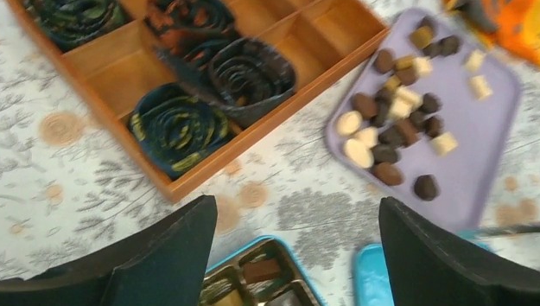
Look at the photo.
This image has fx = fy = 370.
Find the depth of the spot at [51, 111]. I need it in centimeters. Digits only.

39.6

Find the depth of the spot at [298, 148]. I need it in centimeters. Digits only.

43.5

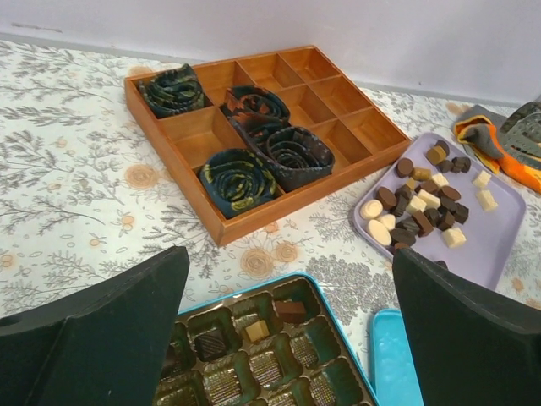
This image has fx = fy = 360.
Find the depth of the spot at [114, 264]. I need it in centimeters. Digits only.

39.3

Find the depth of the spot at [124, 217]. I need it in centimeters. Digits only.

42.7

